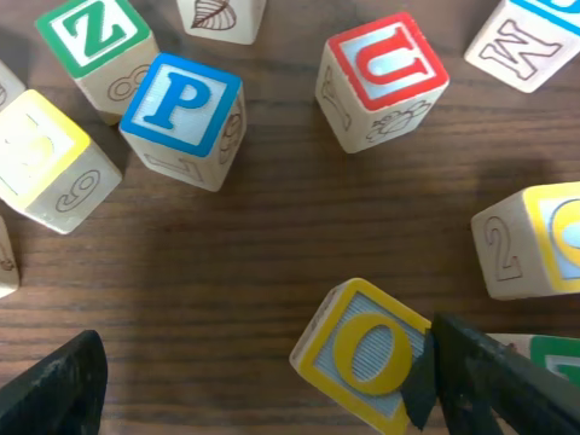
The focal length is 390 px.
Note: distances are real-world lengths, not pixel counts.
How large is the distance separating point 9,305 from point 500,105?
0.194m

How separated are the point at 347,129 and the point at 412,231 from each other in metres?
0.042

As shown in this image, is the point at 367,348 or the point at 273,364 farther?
the point at 273,364

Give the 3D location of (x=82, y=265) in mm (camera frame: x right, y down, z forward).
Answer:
(-72, 17, 131)

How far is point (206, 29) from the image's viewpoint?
0.503 ft

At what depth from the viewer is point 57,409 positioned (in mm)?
73

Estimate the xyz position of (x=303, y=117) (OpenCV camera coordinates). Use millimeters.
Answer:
(5, -38, 151)

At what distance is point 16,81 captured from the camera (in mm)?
141

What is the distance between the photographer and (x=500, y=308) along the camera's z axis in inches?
5.36

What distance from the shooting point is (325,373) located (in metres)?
0.099

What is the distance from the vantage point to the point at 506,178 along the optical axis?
14.9cm

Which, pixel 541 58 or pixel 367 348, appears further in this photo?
pixel 541 58

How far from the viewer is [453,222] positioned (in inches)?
5.65

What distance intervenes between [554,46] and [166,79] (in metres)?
0.129

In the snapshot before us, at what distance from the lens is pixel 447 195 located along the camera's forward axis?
0.146 meters

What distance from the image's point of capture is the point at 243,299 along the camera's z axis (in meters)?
0.132

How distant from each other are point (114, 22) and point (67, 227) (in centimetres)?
7.1

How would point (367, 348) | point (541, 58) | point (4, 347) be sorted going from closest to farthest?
point (367, 348)
point (4, 347)
point (541, 58)

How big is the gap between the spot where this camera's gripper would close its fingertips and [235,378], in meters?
0.036

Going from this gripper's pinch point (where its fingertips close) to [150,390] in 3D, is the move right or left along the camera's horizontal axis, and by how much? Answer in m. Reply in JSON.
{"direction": "left", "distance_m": 0.036}

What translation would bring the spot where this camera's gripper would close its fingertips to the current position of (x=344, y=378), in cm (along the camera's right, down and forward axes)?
(2.2, 0.6, 0.4)

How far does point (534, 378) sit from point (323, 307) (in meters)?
0.062

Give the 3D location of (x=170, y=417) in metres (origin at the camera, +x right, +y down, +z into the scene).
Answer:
(-0.037, 0.063, 0.120)

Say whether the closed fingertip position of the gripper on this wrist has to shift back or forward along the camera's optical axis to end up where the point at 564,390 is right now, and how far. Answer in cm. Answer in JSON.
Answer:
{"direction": "back", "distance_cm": 3.1}

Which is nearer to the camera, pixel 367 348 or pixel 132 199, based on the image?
pixel 367 348

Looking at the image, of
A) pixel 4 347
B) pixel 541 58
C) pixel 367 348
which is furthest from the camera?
pixel 541 58
